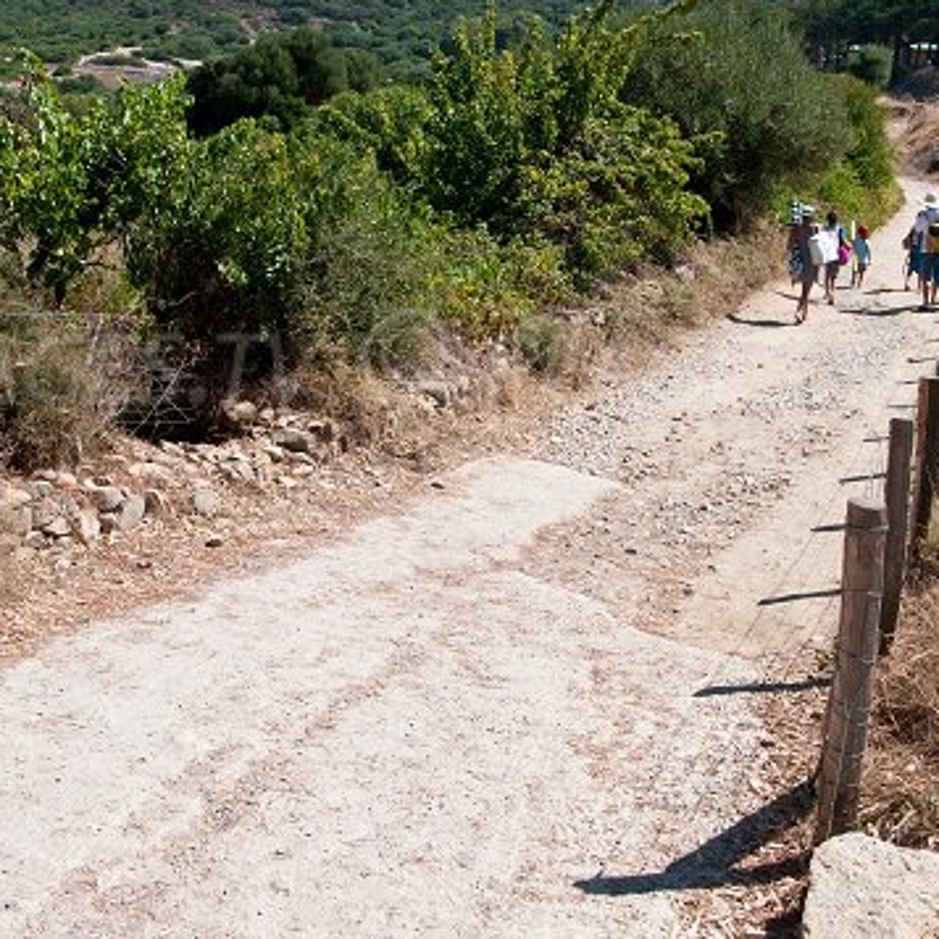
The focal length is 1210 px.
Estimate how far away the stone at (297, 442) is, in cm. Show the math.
Edges: (272, 434), (317, 446)
True size ≈ 34.4 cm
Size in the image = √((317 - 272)² + (446 - 434)²) = 47 px
Depth = focal length · true size / size in the image = 1210 · 34.4 / 47 = 885.6 cm
